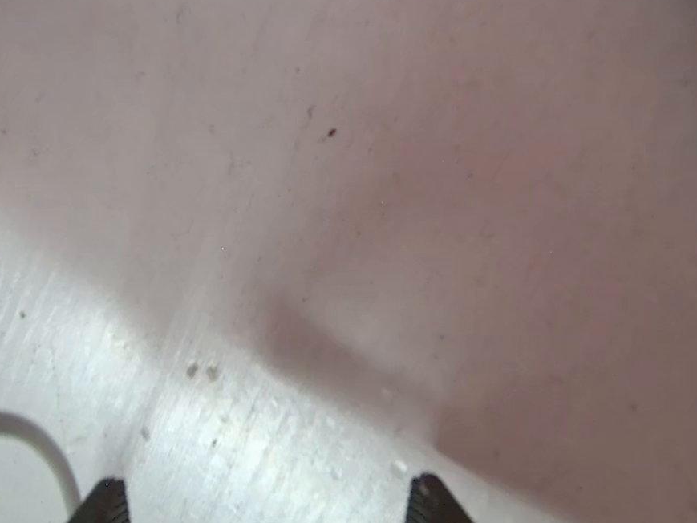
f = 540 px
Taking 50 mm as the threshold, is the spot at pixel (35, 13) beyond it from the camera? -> Yes
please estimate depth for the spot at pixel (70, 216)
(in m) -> 0.128 m
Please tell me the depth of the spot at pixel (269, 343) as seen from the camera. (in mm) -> 120 mm
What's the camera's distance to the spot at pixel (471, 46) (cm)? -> 9.8 cm
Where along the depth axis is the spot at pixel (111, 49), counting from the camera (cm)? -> 11.6 cm
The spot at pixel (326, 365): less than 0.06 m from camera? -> No
